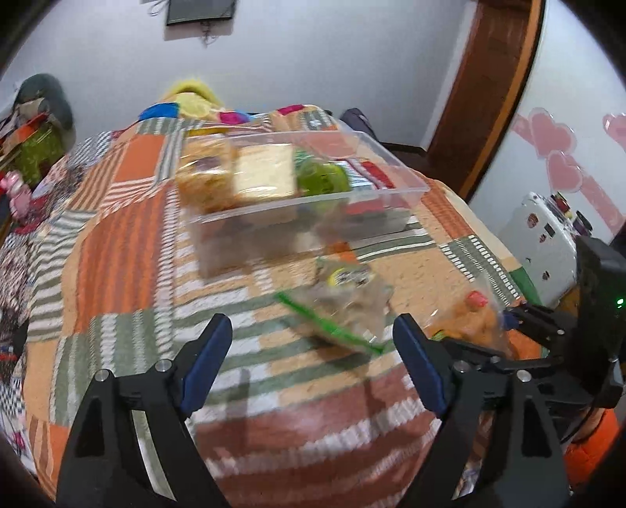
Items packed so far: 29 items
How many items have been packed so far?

29 items

What depth does the camera see the patchwork bedspread at (x=117, y=235) at? No need to be exact.

24 cm.

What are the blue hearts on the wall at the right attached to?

The hearts are pink, not blue.

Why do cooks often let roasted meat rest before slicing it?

Resting helps the meat keep more of its juices when it is cut.

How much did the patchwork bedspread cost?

The photo can't show its price.

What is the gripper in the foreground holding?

The gripper's jaws are open and don't appear to be holding anything.

